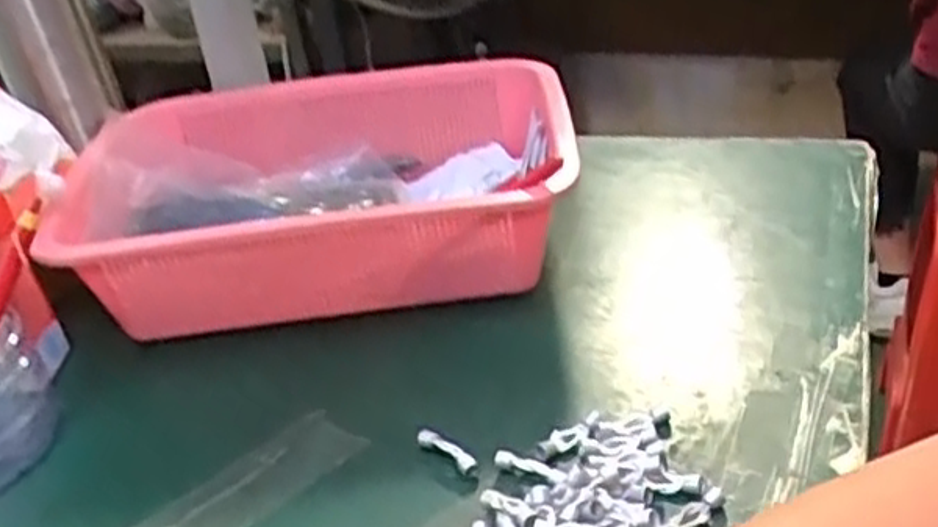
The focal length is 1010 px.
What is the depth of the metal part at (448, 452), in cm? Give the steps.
Edge pixels: (417, 431), (476, 471)
Real size ≈ 3.4 cm
Size in the image = √((476 − 417)² + (471 − 431)²) = 71 px
Depth = focal length × real size ÷ size in the image = 1010 × 3.4 ÷ 71 = 48.4 cm
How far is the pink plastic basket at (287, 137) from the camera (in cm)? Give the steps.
Edge pixels: (32, 240), (579, 168)
Real size ≈ 34.0 cm
Size in the image = √((579 − 32)² + (240 − 168)²) = 552 px
Depth = focal length × real size ÷ size in the image = 1010 × 34.0 ÷ 552 = 62.2 cm
